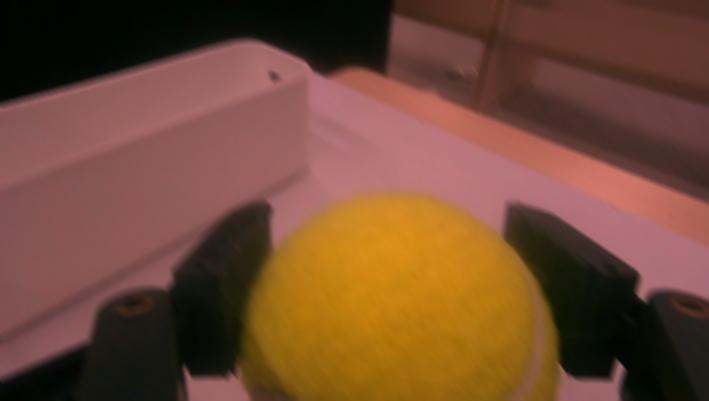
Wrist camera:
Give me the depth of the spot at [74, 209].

Its depth is about 8.0 inches.

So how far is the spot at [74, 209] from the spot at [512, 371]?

~9.2 inches

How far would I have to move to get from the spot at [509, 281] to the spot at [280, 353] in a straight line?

Around 1.8 inches, point to point.

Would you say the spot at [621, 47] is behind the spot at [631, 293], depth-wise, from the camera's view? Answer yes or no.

yes

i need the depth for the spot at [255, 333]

It's 2.8 inches away.

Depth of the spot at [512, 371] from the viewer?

Looks like 2.5 inches.

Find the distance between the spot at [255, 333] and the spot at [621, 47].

Roughly 66.8 inches.

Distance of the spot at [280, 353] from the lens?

2.6 inches.

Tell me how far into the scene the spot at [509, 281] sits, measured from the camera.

It's about 2.8 inches away.

